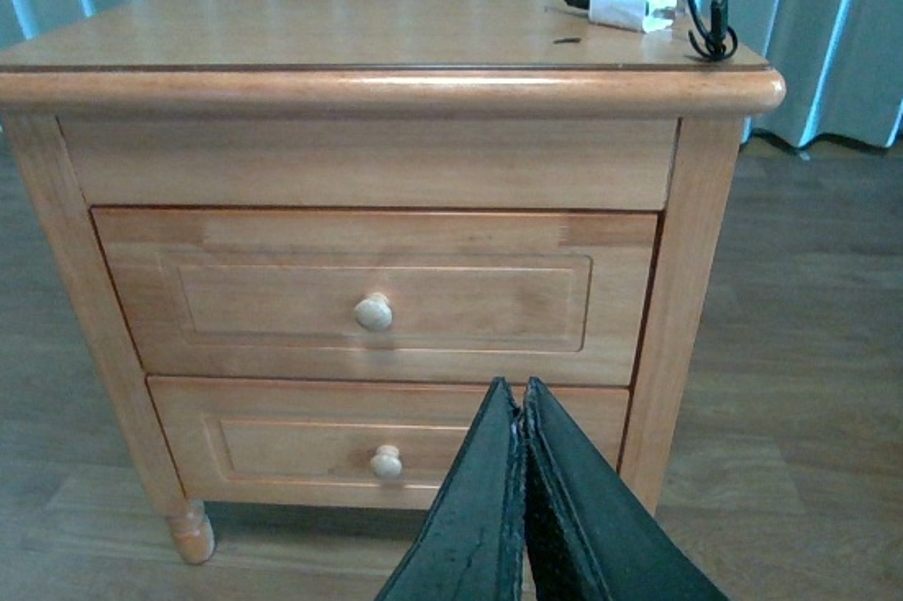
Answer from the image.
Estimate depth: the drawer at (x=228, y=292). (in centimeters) Around 45.5cm
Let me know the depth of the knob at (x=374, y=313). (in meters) Around 0.438m
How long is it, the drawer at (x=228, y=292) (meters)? Around 0.366m
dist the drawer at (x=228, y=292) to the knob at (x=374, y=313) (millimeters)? Around 106mm
